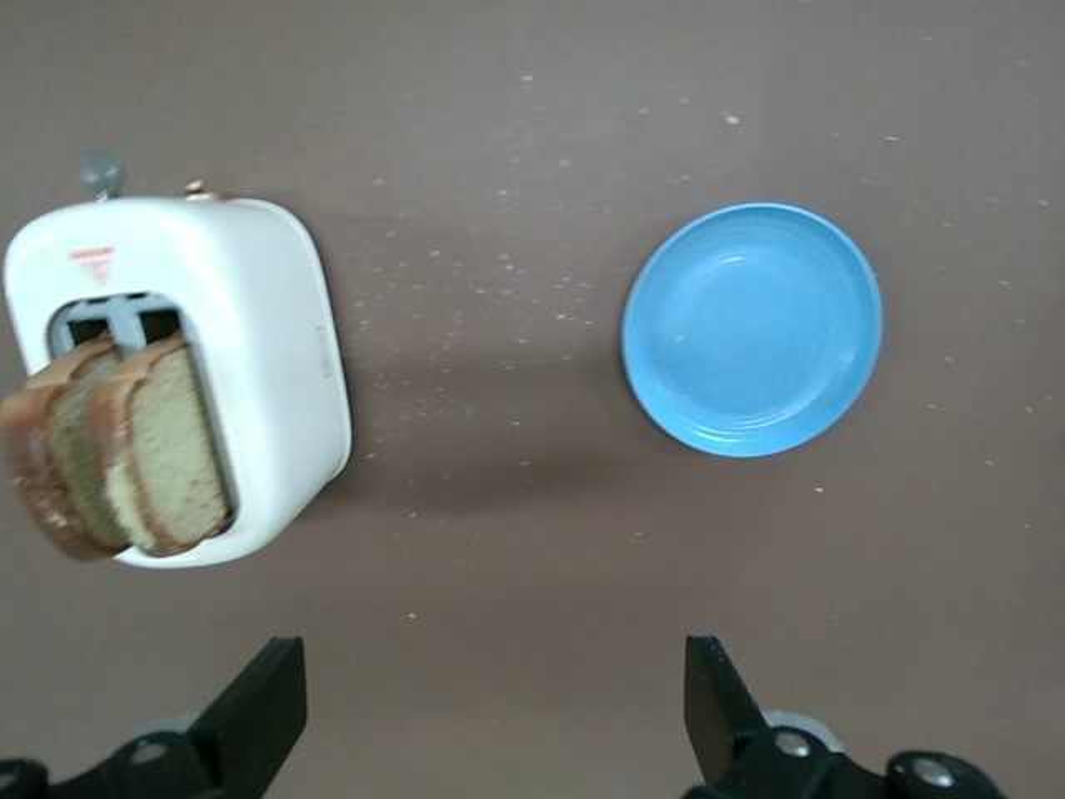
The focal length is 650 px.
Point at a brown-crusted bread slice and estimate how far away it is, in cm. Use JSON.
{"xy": [42, 416], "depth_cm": 30.3}
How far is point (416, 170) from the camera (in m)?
0.49
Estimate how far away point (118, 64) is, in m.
0.47
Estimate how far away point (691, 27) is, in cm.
46.1
